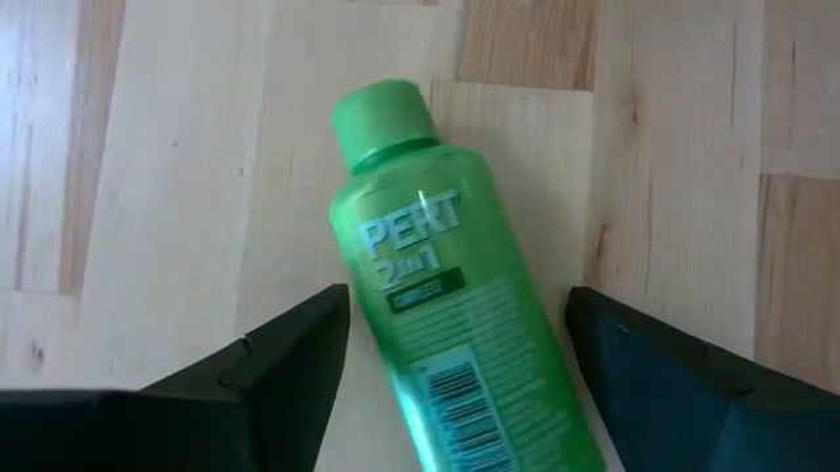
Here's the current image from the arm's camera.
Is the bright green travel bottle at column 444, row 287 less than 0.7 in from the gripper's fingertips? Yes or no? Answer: No.
